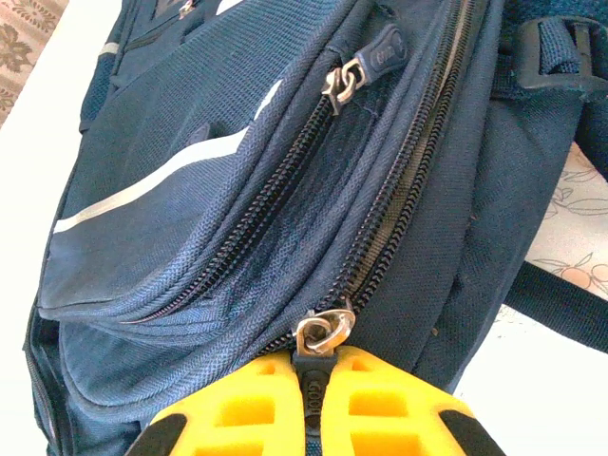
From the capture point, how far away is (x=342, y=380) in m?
0.07

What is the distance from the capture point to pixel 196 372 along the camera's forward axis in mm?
91

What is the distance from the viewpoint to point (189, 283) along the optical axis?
88 millimetres

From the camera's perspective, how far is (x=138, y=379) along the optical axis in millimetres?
117

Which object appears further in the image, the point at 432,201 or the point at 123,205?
the point at 123,205

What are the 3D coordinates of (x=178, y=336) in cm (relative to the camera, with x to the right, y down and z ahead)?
(-3.5, 3.0, 10.1)

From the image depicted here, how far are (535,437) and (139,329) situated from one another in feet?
0.57

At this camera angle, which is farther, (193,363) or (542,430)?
(542,430)

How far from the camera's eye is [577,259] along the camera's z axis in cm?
17.5

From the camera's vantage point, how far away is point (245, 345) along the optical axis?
0.276 ft

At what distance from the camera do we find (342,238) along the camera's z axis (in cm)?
8.4

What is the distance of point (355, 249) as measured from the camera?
8.4 centimetres

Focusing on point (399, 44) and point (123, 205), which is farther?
point (123, 205)

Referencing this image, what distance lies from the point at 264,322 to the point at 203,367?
0.02m

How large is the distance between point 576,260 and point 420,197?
0.13 meters

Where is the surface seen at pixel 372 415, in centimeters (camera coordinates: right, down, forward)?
(1.3, 3.6, 7.1)
